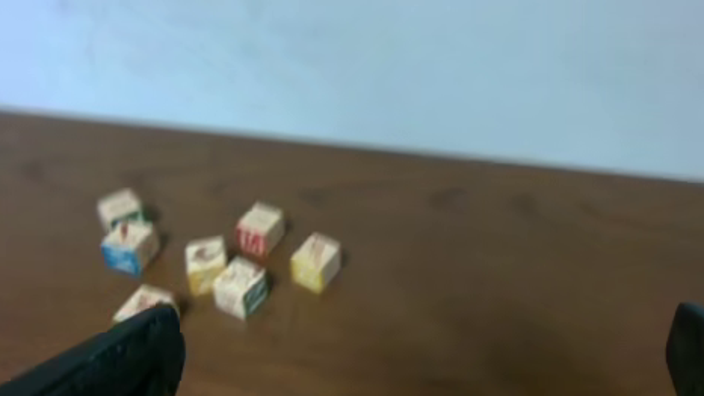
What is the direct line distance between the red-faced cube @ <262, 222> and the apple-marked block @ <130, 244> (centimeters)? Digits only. 10.8
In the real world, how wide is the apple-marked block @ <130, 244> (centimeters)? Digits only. 4.0
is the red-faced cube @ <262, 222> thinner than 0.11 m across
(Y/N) Y.
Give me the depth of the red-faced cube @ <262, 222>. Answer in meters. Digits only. 0.448
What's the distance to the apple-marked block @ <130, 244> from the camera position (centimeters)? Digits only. 41.3
